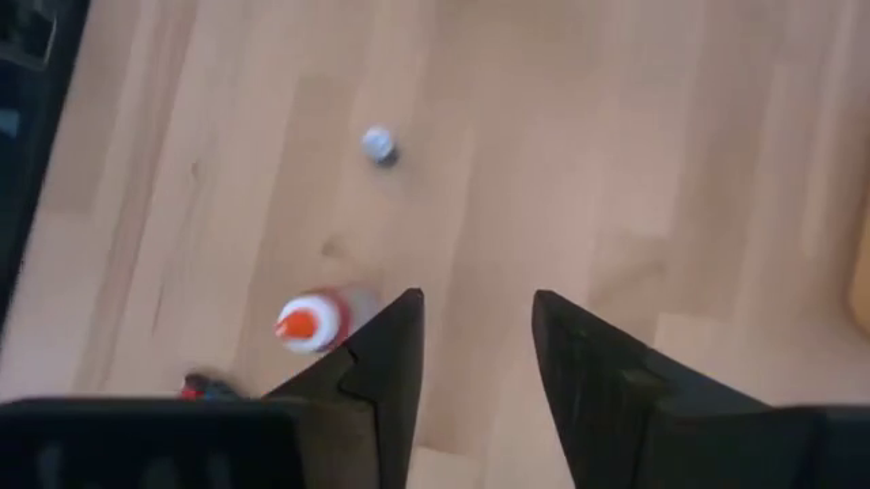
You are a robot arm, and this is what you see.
- the red-orange bottle located at x=316, y=322 left or right of hand: Left
- wrist image vertical delta from the tool axis to the red-orange bottle located at x=316, y=322: Down: 5.7 cm
- end effector to the red-orange bottle located at x=316, y=322 axial: 9.5 cm
